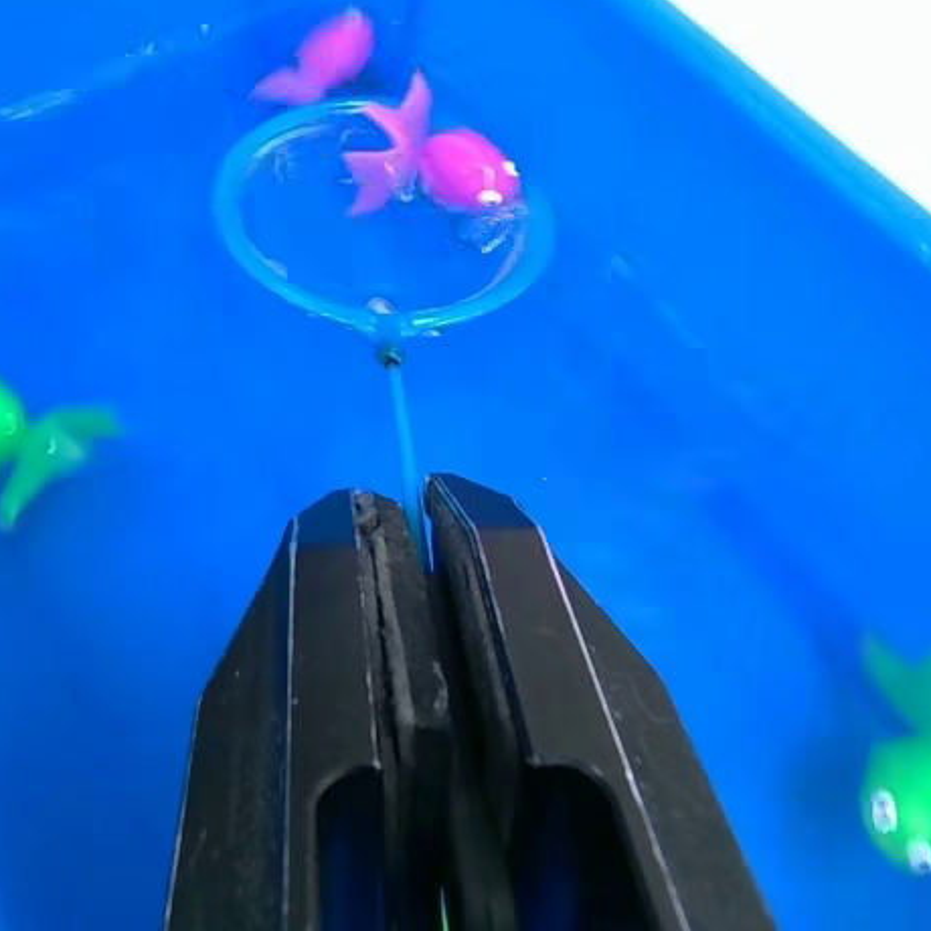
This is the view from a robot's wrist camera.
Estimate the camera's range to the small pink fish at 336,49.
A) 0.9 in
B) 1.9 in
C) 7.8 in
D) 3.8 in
C) 7.8 in
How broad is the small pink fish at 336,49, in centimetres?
1.4 cm
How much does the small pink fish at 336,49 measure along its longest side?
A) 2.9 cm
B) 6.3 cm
A) 2.9 cm
